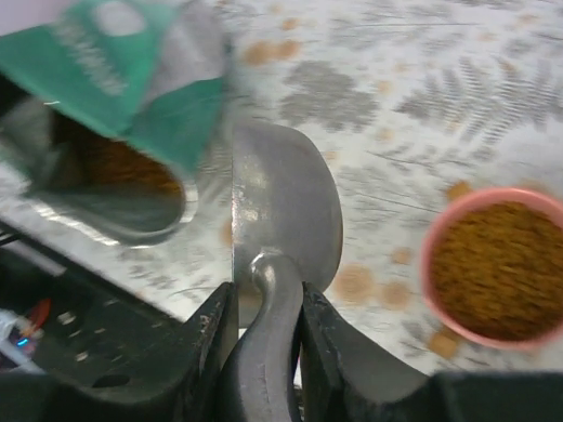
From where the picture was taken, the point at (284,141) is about 167 millimetres away.
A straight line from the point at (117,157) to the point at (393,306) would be 277 millimetres long.
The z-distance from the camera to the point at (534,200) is 376 millimetres.
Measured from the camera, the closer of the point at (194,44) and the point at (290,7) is the point at (194,44).
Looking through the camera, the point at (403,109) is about 501 millimetres away.
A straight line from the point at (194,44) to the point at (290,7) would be 217 millimetres long.
